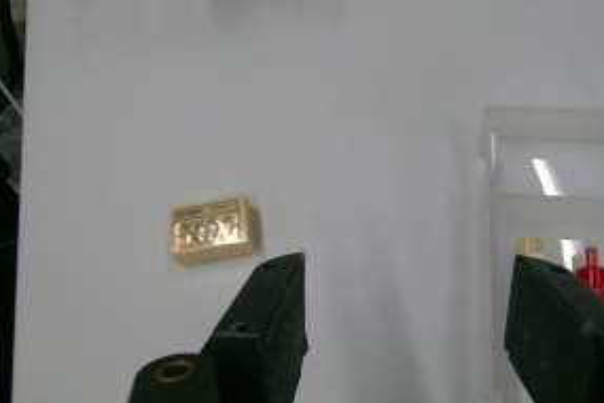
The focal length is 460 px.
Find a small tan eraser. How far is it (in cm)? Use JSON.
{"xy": [212, 228], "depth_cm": 18.8}
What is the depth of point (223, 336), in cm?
7.0
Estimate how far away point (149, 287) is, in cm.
19.4
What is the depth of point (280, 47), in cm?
23.8
